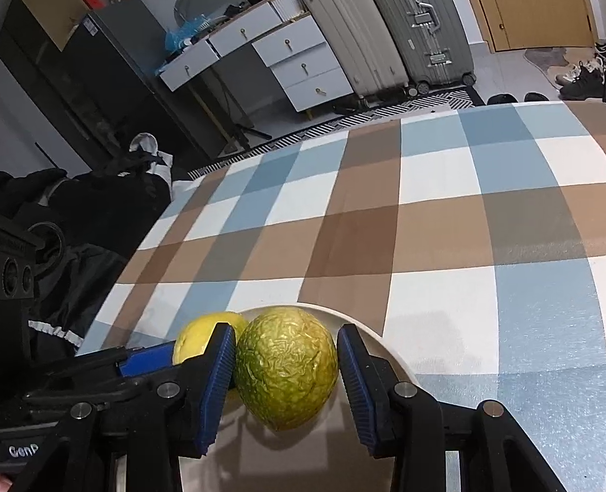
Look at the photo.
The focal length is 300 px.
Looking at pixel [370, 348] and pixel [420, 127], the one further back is pixel [420, 127].
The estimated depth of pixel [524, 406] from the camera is 0.096 m.
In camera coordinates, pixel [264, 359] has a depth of 0.113 m.
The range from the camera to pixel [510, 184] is 0.182 m.
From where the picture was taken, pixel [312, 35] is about 1.200 m away.
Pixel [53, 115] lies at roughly 1.852 m from the camera.
